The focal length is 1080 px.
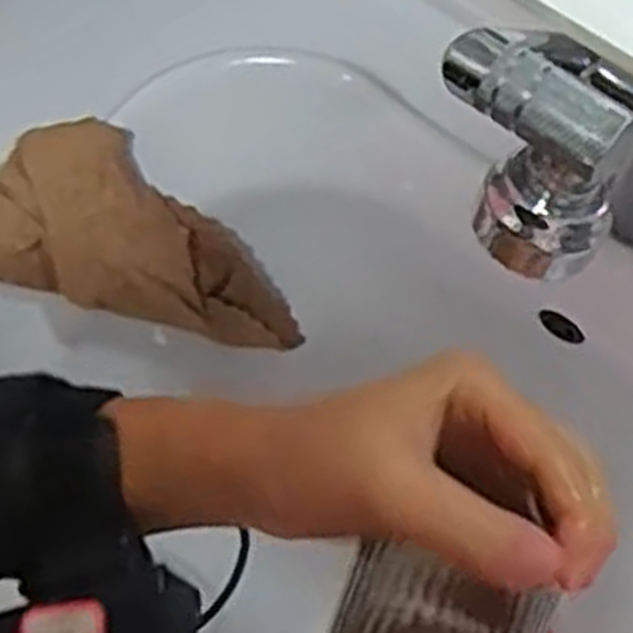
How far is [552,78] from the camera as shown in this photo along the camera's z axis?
342 mm

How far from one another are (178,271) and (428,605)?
0.991 ft

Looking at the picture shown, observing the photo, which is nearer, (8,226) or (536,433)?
(536,433)

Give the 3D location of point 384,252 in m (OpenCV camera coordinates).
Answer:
(0.042, -0.040, 0.662)

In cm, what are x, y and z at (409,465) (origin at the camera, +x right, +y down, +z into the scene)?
(2.9, 4.5, 33.7)

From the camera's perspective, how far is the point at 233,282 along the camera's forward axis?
68.5cm

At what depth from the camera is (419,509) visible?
330 mm

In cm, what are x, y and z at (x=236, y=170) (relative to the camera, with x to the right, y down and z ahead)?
(-4.6, -8.5, 63.4)

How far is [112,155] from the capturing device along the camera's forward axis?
0.607 meters

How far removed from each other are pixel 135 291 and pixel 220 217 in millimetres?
67

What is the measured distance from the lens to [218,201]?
2.119 feet

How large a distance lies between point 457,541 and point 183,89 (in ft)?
1.201

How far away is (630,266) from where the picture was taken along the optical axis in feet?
2.041

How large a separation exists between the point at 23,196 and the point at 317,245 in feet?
0.565

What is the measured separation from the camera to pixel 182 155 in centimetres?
62.6

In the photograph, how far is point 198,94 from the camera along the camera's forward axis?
24.26 inches

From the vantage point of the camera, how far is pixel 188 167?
63.1 cm

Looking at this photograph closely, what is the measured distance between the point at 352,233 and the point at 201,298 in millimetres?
98

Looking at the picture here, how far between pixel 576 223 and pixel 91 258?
1.064ft

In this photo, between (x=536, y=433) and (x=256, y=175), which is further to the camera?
(x=256, y=175)
